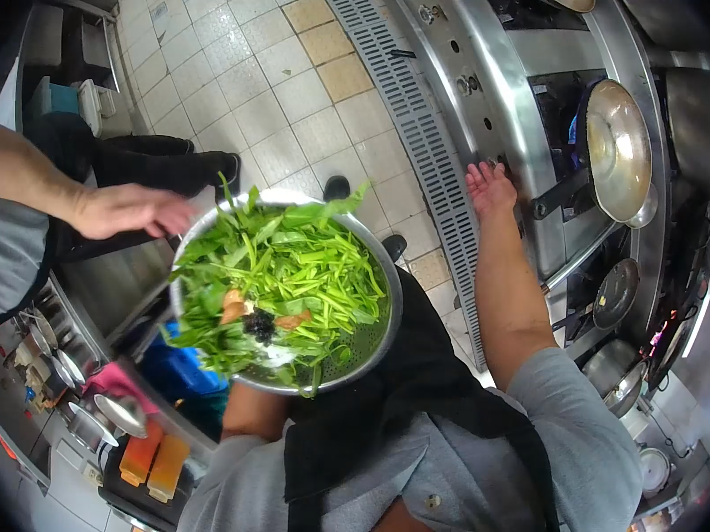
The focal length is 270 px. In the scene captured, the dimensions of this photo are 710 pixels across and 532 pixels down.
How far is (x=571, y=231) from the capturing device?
1.494 feet

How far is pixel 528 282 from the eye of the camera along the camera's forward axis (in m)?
0.33

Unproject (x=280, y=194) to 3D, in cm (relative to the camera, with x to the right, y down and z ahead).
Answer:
(-32.5, -31.3, 113.5)

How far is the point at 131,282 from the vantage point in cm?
68.5

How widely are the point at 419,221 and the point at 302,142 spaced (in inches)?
25.12

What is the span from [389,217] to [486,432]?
111.1cm

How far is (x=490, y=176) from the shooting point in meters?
0.51

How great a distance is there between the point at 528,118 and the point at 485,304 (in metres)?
0.34

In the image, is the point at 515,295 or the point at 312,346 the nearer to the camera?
the point at 312,346

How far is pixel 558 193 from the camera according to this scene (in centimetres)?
29.2

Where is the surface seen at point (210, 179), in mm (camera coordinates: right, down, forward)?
(-533, -320, 873)

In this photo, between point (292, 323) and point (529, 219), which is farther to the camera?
point (529, 219)

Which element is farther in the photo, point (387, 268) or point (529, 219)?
point (529, 219)

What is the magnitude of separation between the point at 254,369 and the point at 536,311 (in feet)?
1.22

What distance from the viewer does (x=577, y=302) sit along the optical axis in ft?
1.74

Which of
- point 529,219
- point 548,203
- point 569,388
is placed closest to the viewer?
point 569,388

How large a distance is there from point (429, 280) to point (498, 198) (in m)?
0.95

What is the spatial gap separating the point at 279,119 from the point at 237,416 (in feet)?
3.57

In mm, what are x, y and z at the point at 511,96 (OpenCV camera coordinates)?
(270, -295, 349)

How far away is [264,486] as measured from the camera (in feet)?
0.54

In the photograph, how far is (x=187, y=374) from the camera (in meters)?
0.75

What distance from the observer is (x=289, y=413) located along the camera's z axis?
35.9 centimetres

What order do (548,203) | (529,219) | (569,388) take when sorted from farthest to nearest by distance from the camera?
(529,219) → (548,203) → (569,388)
